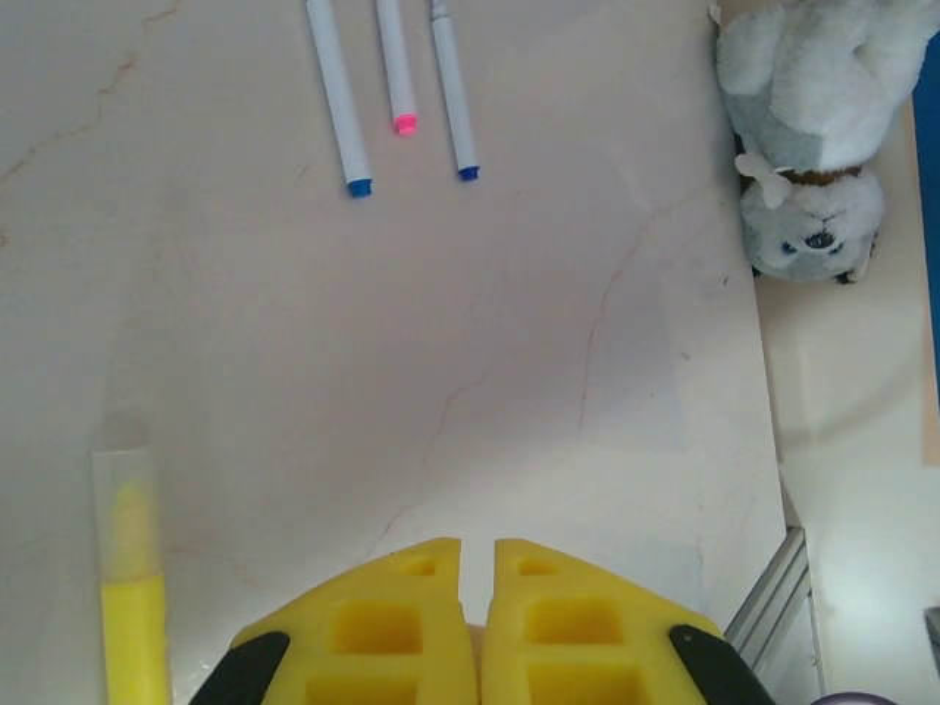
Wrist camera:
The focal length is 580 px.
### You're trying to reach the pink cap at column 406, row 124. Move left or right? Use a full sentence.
In the photo, the pink cap at column 406, row 124 is found to the left of the gripper.

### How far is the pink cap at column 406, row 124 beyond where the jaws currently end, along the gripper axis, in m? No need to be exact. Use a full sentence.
Measured along the approach axis, the fingertips are short of the pink cap at column 406, row 124 by 0.19 meters.

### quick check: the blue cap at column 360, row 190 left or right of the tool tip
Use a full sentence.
Horizontally, the blue cap at column 360, row 190 is offset from the gripper to the left.

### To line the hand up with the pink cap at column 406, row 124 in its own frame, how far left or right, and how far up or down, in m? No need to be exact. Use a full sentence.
In the gripper's own frame, pointing the fingers straight at the pink cap at column 406, row 124 calls for a shift of 0.03 meters left and 0.05 meters up.

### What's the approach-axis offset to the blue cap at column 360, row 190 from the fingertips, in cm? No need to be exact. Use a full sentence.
Looking down the gripper's axis, the fingertips are behind the blue cap at column 360, row 190 by 16 centimeters.

